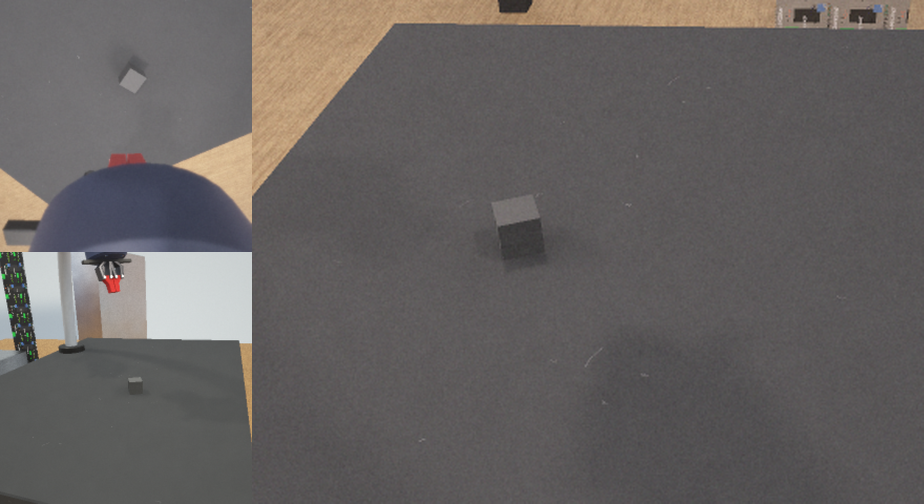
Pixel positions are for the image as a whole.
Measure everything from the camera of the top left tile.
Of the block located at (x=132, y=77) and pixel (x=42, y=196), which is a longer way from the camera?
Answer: pixel (x=42, y=196)
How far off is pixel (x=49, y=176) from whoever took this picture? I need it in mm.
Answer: 426
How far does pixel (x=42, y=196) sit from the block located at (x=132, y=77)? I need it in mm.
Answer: 354
